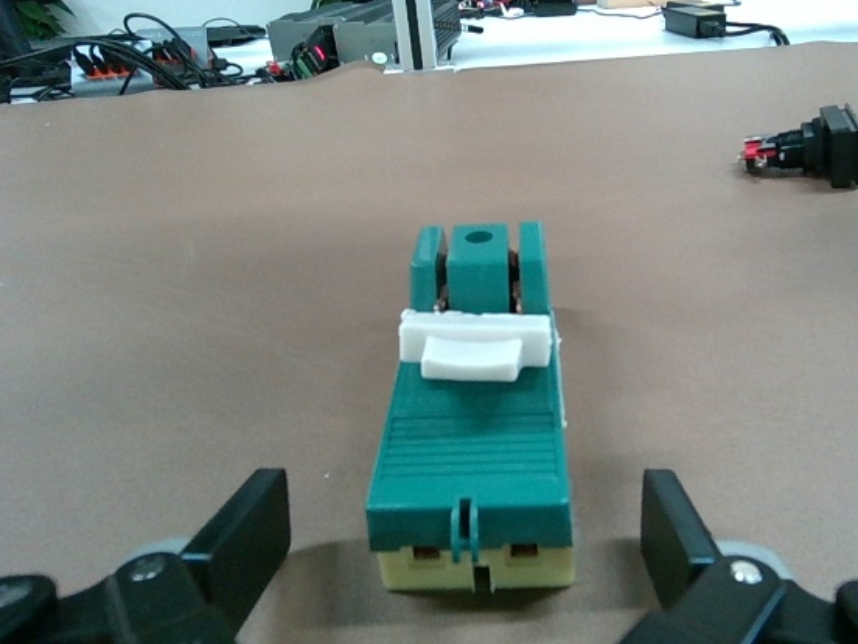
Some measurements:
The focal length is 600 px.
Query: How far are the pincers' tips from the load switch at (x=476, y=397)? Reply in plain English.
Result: From the end effector fingertips to the load switch at (x=476, y=397) it is 0.034 m.
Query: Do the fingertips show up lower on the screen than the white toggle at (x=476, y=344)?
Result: Yep.
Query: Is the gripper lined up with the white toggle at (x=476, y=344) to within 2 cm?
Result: Nope.
